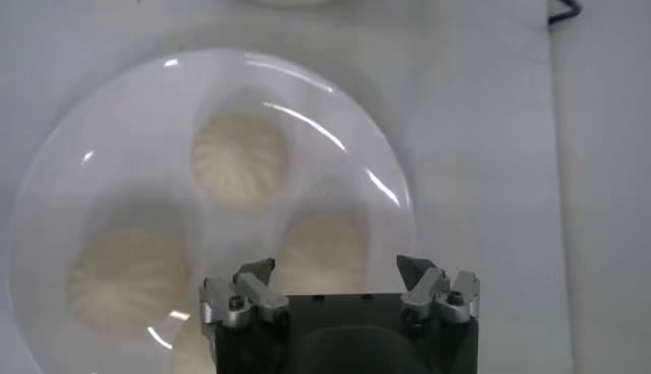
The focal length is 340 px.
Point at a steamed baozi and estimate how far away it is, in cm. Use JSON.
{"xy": [242, 160], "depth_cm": 26.6}
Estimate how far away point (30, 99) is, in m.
0.282
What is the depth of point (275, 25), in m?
0.328
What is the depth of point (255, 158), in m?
0.269
